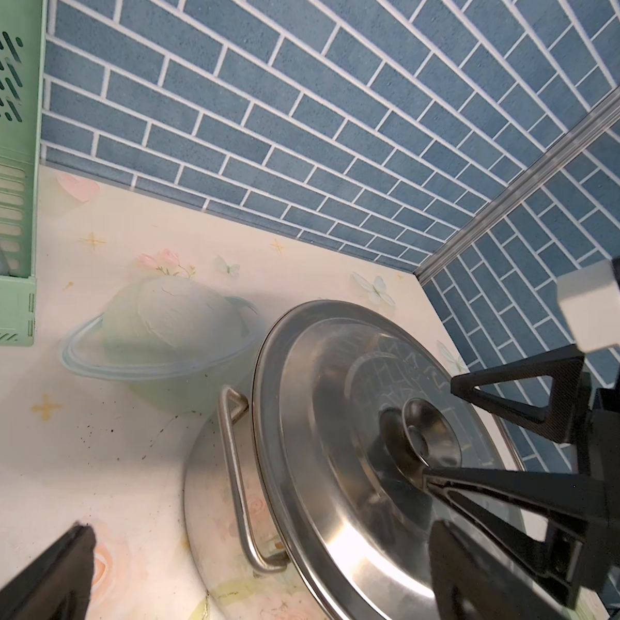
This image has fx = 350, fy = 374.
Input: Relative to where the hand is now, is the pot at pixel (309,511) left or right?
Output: Right, judging by the image.
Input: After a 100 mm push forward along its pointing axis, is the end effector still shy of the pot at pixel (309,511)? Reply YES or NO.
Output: NO
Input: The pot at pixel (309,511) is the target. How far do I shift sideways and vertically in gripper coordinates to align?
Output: You'd move 26 mm right and 81 mm down.
